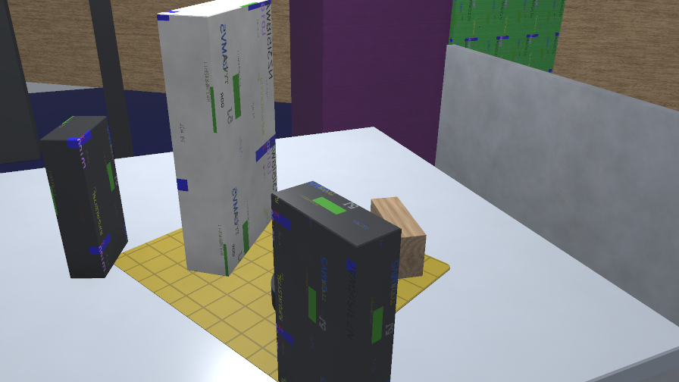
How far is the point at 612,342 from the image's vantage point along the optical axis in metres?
0.56

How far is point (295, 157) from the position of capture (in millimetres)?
1006

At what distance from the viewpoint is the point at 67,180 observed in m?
0.59

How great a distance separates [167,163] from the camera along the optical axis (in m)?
0.97

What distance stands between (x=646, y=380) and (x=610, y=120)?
40.5 cm

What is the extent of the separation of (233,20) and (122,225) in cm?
30.4

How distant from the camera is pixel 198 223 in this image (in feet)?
2.06

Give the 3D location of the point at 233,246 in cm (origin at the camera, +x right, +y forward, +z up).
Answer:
(-12.7, 65.3, -6.7)

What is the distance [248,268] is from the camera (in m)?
0.67

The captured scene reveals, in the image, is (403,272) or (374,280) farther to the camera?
(403,272)

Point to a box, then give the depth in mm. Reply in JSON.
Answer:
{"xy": [220, 126], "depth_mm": 580}

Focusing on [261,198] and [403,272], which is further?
[261,198]

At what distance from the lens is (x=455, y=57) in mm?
1160

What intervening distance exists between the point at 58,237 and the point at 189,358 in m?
0.32

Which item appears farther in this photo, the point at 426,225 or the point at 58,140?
the point at 426,225

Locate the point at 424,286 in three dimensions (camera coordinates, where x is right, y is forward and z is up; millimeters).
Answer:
(100, 639, -112)

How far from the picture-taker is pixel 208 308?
0.59 meters

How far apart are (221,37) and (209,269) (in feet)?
0.89
